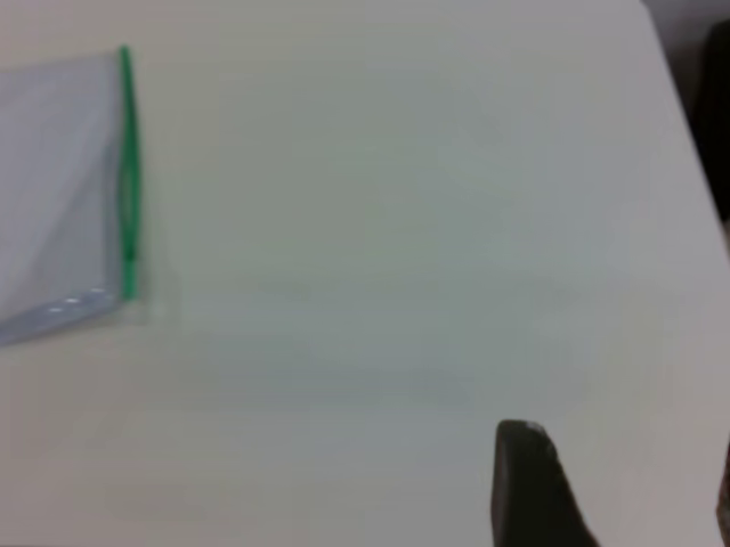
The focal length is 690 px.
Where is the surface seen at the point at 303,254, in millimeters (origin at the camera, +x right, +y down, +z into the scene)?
(-45, -20, 572)

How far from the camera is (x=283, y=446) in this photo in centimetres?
48.9

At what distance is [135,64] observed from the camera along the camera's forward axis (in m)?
0.697

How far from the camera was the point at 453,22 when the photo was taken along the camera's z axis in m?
0.711

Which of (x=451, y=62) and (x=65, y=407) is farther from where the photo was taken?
(x=451, y=62)

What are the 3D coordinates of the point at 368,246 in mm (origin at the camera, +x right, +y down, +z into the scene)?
(8, -27, 574)

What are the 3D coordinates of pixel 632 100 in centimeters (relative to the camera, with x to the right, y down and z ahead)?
(25.3, -16.5, 64.7)

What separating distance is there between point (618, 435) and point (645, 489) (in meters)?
0.038

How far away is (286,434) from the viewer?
49.3cm

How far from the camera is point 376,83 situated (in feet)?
2.200

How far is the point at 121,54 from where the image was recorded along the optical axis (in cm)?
70.1

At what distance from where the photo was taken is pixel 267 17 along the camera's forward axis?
72.4 cm

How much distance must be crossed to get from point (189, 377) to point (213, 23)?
1.301 ft

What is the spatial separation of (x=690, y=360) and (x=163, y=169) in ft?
1.511

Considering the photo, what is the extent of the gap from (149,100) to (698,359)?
1.734 feet

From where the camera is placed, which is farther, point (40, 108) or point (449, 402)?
point (40, 108)

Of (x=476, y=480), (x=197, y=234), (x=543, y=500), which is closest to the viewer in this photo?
(x=543, y=500)

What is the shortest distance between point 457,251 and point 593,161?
154 millimetres

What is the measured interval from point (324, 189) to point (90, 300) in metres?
0.213

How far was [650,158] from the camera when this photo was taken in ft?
2.002

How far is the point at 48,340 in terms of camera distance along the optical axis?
541 mm

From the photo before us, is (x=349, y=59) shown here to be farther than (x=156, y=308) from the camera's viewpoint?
Yes

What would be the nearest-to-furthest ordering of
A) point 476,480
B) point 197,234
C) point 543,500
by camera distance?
1. point 543,500
2. point 476,480
3. point 197,234
